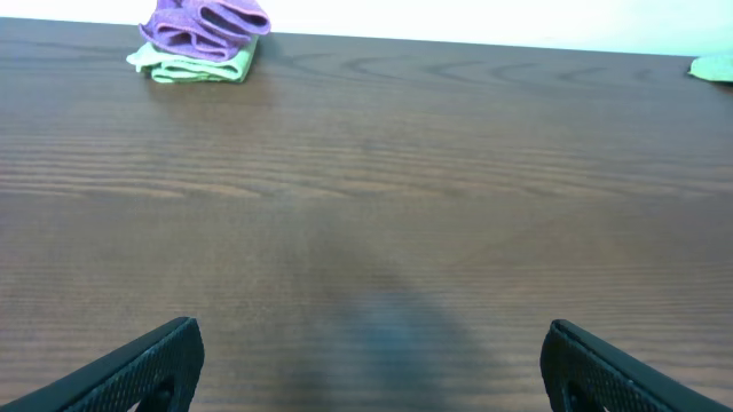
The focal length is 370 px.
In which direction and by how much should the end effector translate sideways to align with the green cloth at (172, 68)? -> Something like 0.222 m to the left.
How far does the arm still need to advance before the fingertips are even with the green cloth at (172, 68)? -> I'd say 0.370 m.
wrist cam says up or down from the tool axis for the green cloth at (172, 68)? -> That's a move up.
